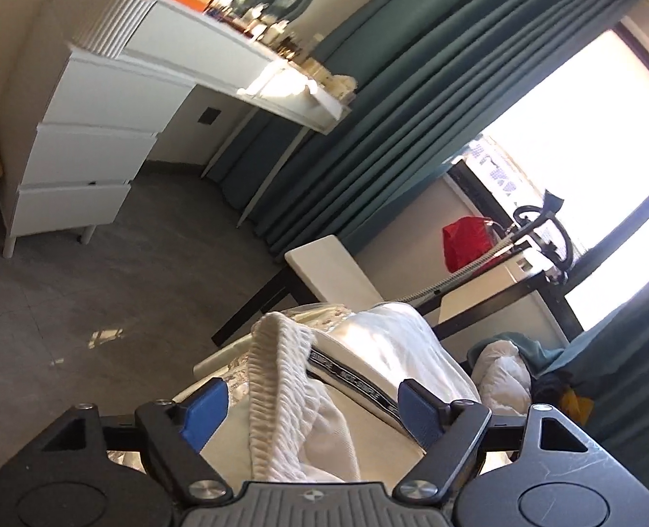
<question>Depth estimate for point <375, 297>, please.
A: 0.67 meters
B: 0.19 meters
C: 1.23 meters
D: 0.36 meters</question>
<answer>C</answer>
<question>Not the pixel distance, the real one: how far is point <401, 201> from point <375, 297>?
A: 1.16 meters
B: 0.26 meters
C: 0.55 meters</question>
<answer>C</answer>
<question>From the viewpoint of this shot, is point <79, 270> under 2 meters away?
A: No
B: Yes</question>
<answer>B</answer>
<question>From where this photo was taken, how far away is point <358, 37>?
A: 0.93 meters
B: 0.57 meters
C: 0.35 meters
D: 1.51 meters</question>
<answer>D</answer>
